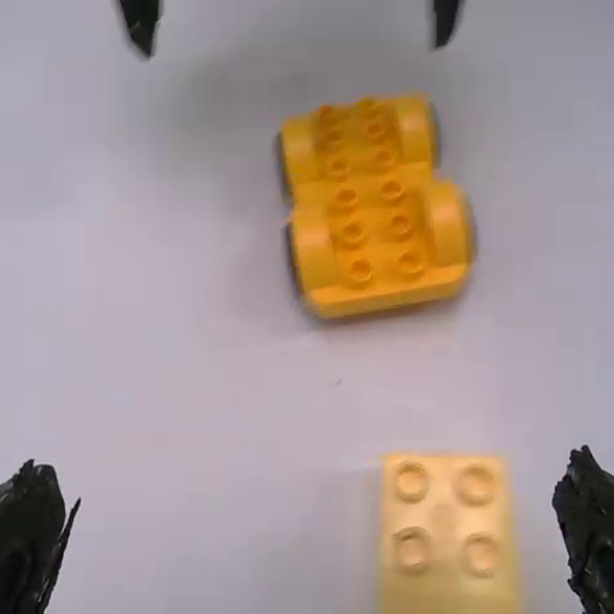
**Find the left/right offset of the pale yellow square plastic block located at 447,540 relative to the tips of the gripper. Give it in mm. No need to be exact. Return JSON. Use signs: + is right.**
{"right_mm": 35}

**Along the tool's up/down axis, how far is the pale yellow square plastic block located at 447,540 from the gripper's pointing line, in mm? No need to be exact. Return JSON. Count up as positive.**
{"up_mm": -30}

**How far is the pale yellow square plastic block located at 447,540 beyond where the jaws currently end, along the gripper axis, in mm? No need to be exact. Return JSON.**
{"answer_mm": 14}

